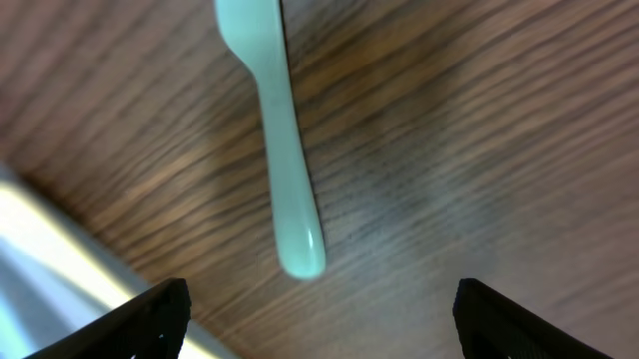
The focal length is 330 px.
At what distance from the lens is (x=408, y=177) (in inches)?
5.43

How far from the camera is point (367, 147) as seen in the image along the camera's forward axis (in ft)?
0.437

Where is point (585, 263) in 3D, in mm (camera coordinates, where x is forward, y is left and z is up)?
(154, -129, -41)

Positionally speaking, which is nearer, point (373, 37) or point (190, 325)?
point (373, 37)

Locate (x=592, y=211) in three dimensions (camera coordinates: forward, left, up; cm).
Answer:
(14.2, -12.2, -1.5)

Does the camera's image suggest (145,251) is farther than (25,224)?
Yes

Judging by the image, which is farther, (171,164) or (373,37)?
(171,164)

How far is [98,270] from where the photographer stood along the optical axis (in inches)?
5.81

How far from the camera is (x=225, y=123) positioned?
13.1 centimetres

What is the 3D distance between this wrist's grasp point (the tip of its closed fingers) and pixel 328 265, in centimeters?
6.5

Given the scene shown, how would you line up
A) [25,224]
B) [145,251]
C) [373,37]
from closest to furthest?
1. [373,37]
2. [25,224]
3. [145,251]

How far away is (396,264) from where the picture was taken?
0.517 feet

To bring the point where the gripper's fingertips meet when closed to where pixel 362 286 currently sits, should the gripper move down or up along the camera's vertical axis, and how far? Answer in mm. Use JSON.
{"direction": "down", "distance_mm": 20}

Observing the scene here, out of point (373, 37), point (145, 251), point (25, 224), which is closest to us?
point (373, 37)

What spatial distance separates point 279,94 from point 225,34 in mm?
28

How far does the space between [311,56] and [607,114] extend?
4.58 inches

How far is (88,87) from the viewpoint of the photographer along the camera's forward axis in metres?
0.126

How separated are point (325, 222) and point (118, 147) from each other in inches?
3.76

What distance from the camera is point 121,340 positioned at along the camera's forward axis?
66 mm

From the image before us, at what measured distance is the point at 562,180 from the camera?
13.6cm

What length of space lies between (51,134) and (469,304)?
16.8cm

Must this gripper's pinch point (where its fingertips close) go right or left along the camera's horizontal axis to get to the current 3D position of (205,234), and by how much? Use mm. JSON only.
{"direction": "left", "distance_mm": 53}

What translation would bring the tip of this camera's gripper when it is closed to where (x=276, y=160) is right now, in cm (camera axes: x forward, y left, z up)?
(4.1, 1.7, 4.2)

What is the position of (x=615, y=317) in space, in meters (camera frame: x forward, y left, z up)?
(0.168, -0.156, -0.073)

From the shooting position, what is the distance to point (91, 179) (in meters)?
0.144

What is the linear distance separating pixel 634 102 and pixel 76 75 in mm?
214

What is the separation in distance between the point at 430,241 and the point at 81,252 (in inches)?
6.28
